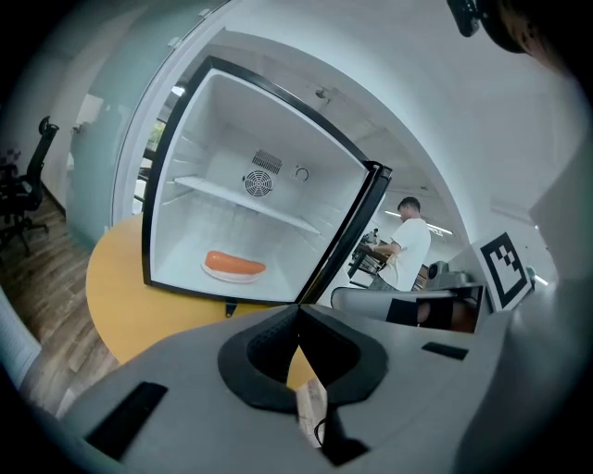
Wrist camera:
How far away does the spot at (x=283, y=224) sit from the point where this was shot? The camera is 20.5in from the spot at (x=283, y=224).
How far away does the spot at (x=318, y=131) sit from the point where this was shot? The camera is 9.1in from the spot at (x=318, y=131).
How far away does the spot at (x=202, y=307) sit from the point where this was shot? The camera is 11.0in from the spot at (x=202, y=307).
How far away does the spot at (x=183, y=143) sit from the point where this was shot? The camera is 7.0in from the spot at (x=183, y=143).
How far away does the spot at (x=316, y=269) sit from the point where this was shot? The camera is 14.6in from the spot at (x=316, y=269).
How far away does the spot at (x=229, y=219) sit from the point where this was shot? The camera is 17.2in from the spot at (x=229, y=219).
